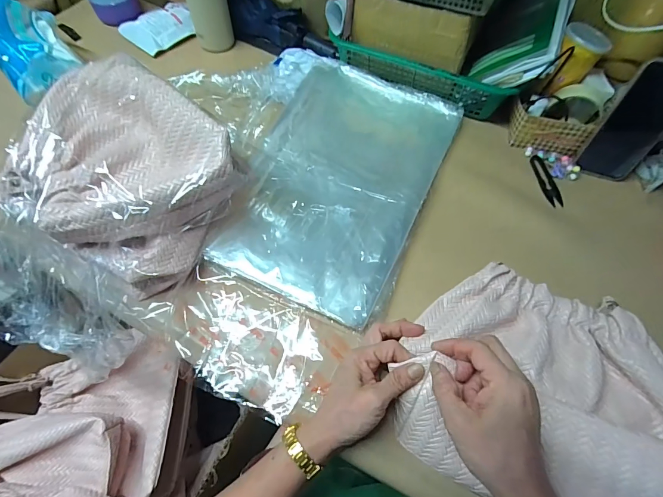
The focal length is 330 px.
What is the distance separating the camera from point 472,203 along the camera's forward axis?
504mm

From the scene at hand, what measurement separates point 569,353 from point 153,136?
1.832 ft

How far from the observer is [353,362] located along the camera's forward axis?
0.331m

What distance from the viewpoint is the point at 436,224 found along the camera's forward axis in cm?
47.9

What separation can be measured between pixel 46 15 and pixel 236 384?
31.06 inches

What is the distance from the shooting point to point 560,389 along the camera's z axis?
0.333 metres

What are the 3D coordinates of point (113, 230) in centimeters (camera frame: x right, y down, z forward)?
(-23.4, -2.0, 35.9)

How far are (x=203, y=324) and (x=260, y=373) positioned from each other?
3.56 inches

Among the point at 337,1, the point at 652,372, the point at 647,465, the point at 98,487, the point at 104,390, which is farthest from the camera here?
the point at 104,390

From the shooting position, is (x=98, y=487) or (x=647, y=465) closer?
(x=647, y=465)

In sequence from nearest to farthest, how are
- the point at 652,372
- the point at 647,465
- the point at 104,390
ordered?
the point at 647,465 < the point at 652,372 < the point at 104,390

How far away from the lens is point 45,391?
1.959ft

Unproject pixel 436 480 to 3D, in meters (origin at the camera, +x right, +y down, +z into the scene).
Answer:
(0.104, 0.231, 0.334)

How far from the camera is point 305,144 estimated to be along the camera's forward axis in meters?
0.526

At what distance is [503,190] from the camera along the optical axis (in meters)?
0.520

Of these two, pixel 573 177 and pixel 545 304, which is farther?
pixel 573 177

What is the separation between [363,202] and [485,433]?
0.316m

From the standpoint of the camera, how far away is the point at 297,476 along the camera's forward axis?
29.7 cm

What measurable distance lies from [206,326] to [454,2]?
1.840 feet

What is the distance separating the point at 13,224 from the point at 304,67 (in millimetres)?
508

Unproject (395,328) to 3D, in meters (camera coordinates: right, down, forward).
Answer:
(0.071, 0.088, 0.369)

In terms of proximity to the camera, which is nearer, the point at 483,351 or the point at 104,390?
the point at 483,351

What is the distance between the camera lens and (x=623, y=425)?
0.327 meters
